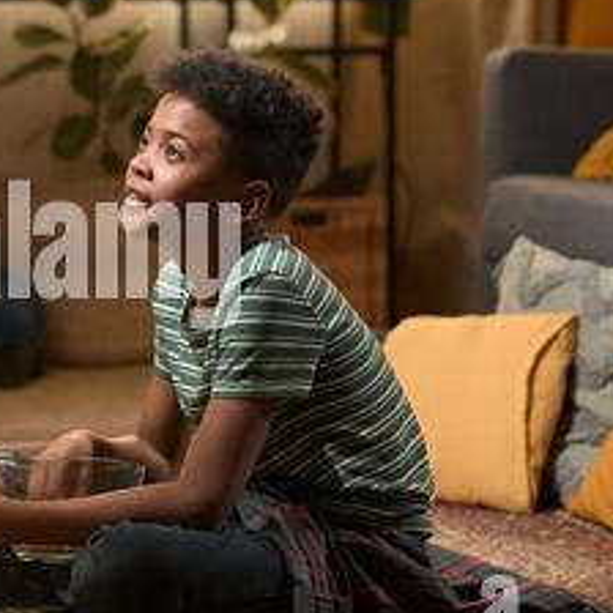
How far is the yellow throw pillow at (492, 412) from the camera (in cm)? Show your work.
Edges: (485, 314), (484, 507)
Actual span ~ 27.6 cm
Span in the image = sqrt((485 - 484)**2 + (507 - 314)**2) = 193 px
Focal length ~ 2210 px
Distance from the camera = focal length * actual span / span in the image = 2210 * 27.6 / 193 = 316.0 cm
